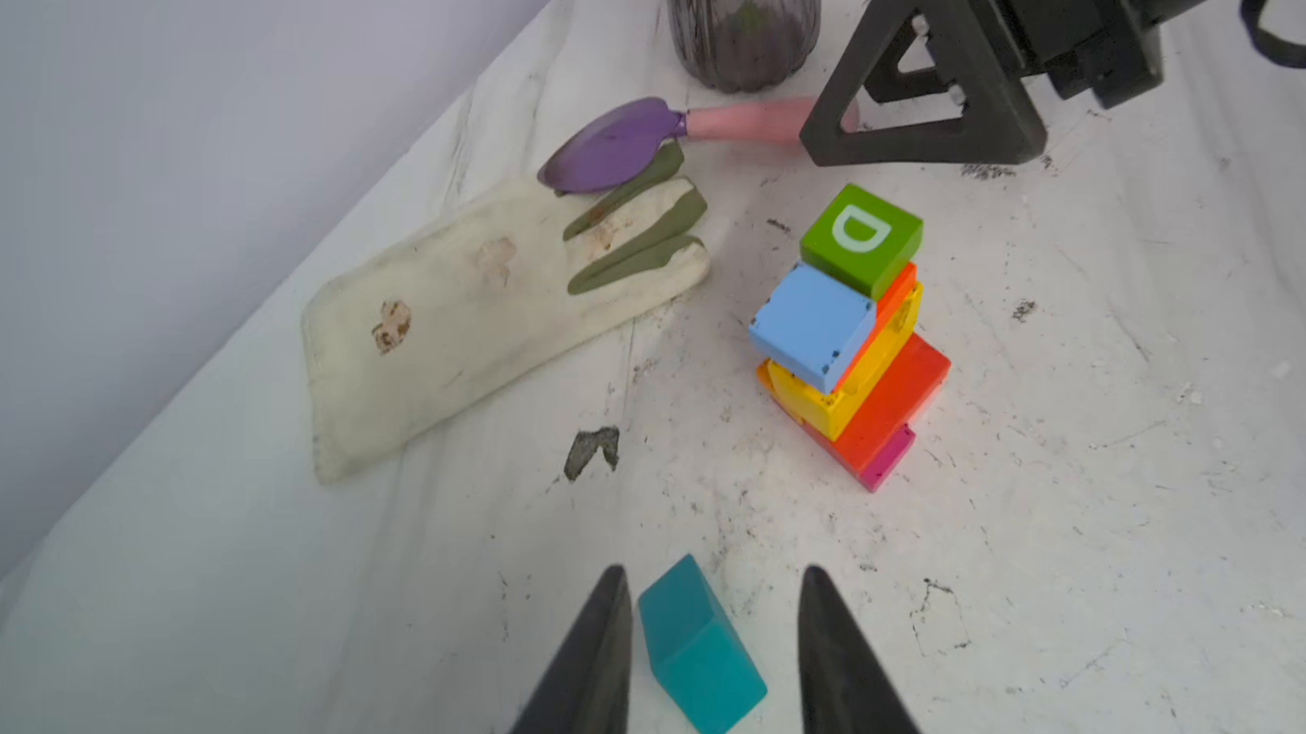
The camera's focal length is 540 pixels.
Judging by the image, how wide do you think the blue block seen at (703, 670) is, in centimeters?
3 cm
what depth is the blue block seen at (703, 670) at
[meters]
0.20 m
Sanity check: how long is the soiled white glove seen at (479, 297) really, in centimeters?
25 cm
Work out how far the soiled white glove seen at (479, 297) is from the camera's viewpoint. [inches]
13 in
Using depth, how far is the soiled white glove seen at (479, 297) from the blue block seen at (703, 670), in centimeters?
22 cm
